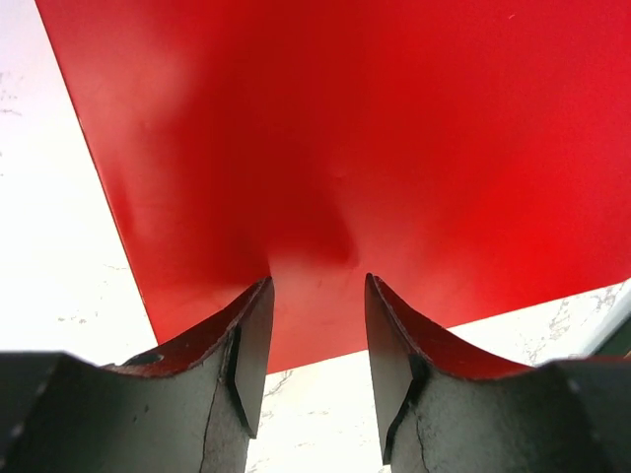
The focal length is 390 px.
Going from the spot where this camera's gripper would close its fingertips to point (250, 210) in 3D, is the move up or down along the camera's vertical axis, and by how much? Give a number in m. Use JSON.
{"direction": "up", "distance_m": 0.029}

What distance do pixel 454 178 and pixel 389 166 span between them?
29 millimetres

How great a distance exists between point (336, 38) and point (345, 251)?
3.17 inches

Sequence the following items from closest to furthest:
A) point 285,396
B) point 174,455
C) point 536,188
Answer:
point 174,455
point 536,188
point 285,396

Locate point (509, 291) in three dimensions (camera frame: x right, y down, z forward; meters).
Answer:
(0.093, 0.026, 0.190)

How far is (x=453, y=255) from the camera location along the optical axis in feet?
0.572

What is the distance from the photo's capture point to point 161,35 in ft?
0.397

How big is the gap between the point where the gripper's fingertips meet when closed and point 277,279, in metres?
0.022

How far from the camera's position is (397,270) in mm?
172

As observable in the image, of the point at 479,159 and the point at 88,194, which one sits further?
the point at 88,194

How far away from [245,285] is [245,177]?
46 mm

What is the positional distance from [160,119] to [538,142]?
0.486ft

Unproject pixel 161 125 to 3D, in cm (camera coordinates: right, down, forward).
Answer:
(-5.5, -3.9, 13.2)

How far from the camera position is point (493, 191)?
0.165 meters

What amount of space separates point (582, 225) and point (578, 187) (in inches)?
0.81

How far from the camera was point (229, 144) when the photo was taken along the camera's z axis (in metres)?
0.138

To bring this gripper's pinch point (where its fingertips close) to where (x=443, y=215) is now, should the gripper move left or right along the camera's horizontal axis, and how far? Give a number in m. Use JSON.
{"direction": "right", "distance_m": 0.054}

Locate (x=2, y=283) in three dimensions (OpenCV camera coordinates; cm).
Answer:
(-15.9, 2.3, 19.1)

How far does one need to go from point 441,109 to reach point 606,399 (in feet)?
0.432

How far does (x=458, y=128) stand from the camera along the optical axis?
15.1 cm

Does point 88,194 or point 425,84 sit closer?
point 425,84

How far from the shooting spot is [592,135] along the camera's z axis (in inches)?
6.41

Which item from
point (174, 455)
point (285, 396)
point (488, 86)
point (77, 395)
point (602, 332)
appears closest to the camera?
point (77, 395)

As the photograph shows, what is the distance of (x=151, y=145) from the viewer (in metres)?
0.134

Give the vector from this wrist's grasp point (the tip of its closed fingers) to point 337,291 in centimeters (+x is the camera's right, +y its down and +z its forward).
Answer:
(0.9, 0.5, 2.2)

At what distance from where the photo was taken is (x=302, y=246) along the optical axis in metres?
0.159

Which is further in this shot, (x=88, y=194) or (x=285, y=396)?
(x=285, y=396)
